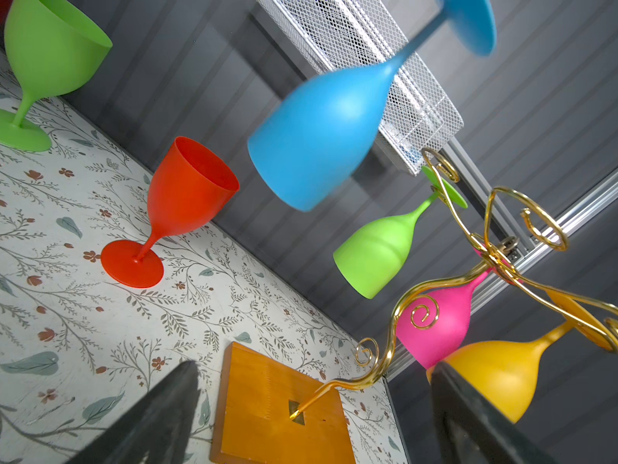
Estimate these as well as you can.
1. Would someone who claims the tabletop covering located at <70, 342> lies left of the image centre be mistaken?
no
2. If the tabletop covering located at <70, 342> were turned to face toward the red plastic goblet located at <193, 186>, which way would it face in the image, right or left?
right
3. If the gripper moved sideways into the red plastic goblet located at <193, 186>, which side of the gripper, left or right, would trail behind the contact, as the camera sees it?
right
